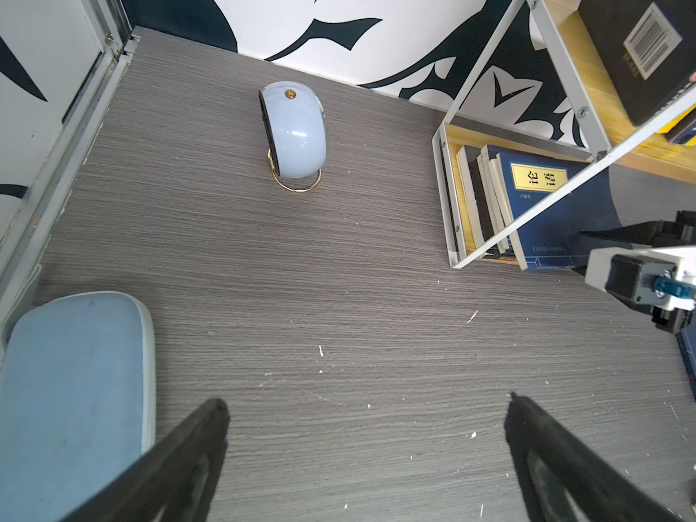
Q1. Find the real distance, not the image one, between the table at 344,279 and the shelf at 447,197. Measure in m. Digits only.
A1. 0.193

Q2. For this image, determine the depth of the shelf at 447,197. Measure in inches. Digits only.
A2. 15.9

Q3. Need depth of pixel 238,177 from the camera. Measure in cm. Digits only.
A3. 34.0

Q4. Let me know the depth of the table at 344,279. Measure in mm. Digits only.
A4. 326

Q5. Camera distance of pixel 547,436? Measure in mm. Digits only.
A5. 78

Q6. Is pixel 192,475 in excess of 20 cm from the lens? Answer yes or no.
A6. No.

